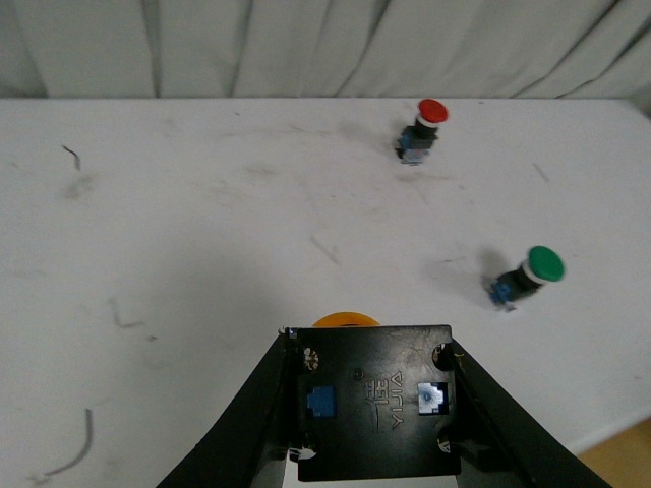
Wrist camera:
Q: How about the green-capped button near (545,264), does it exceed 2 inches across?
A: no
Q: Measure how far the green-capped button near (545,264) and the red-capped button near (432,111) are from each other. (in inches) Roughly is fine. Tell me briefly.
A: Looks like 8 inches.
